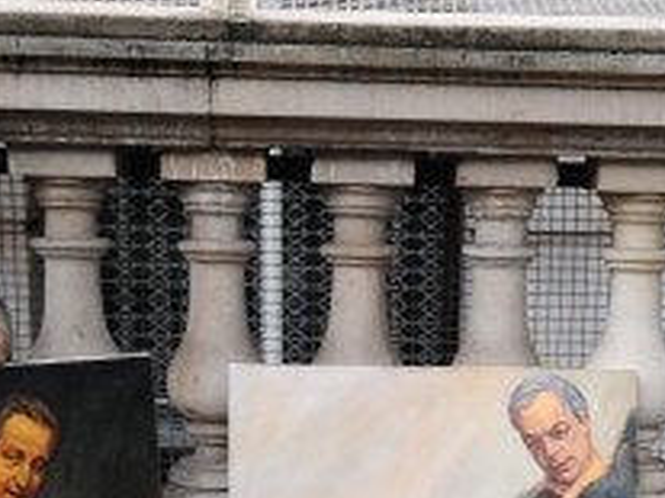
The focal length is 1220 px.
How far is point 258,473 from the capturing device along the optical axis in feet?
8.24

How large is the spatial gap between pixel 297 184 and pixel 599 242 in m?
1.14

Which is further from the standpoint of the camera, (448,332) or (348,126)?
(448,332)

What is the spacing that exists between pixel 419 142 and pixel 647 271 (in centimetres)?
58

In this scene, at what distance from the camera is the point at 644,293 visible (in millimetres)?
2610

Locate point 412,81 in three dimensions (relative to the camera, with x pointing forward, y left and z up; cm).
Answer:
(245, -16, 33)

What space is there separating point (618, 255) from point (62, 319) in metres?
1.19

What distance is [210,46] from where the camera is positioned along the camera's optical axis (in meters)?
2.43

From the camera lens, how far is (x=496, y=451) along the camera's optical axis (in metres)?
2.51

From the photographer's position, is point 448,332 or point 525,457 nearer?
point 525,457

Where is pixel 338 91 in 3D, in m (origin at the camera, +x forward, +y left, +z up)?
(2.46, -0.02, 0.31)

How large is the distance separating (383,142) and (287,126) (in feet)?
0.65

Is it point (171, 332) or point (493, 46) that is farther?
point (171, 332)

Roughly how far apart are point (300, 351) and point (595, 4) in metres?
1.34

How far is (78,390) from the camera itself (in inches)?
94.7

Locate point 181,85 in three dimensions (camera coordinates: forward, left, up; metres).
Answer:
(2.46, 0.30, 0.32)

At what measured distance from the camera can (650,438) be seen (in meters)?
2.70

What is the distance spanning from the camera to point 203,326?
8.57ft

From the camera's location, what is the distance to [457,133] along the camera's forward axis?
8.20 feet

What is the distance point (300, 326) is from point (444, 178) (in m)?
0.86

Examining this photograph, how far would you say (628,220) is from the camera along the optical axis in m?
2.59
